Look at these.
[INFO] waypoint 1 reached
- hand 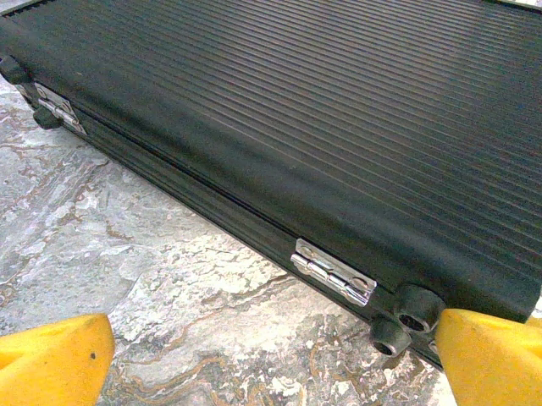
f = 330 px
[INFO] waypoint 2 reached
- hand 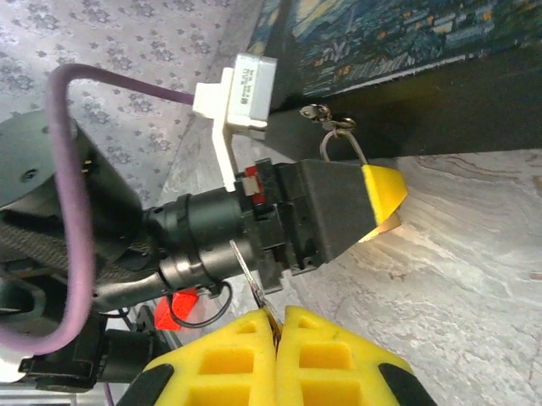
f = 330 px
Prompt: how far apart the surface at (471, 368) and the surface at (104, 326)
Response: Roughly 39.0 cm

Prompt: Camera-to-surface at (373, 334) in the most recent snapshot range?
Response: Roughly 20.6 cm

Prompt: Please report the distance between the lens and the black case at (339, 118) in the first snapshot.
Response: Roughly 13.0 cm

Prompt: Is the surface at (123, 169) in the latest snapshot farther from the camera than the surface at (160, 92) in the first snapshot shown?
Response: Yep

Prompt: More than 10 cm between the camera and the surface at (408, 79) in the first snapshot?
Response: Yep

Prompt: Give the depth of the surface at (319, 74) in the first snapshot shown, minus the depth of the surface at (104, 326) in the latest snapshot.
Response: -25.0 cm

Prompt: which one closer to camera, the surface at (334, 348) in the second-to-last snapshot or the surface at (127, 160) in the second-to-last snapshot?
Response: The surface at (334, 348) in the second-to-last snapshot

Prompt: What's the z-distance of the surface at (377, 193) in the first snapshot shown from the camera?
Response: Roughly 10.8 cm

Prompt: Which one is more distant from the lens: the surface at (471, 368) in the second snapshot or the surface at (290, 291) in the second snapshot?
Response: The surface at (290, 291) in the second snapshot

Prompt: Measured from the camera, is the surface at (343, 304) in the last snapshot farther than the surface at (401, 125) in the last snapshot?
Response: Yep

